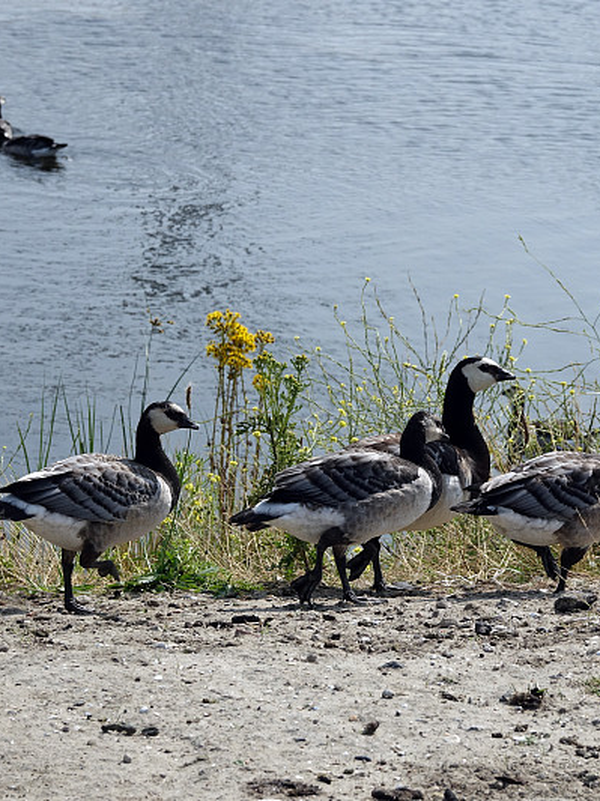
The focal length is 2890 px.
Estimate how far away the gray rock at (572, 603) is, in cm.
1543.7
